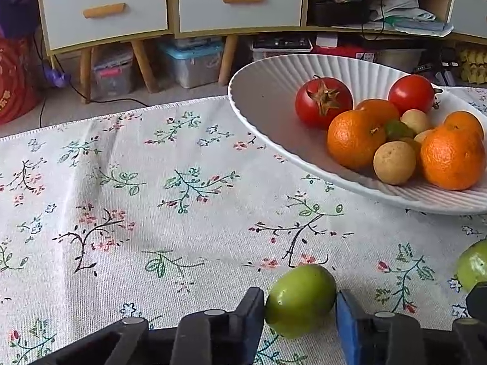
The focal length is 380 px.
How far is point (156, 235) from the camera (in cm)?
20.1
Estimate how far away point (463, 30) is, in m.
1.144
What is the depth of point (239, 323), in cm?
10.8
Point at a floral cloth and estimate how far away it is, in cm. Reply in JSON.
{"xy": [40, 237], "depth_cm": 19.0}
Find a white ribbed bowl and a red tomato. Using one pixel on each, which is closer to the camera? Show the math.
White ribbed bowl: pixel (264, 87), depth ≈ 25.4 cm
Red tomato: pixel (323, 98), depth ≈ 22.7 cm
Comparison: 22.7 < 25.4
Closer to the camera: red tomato
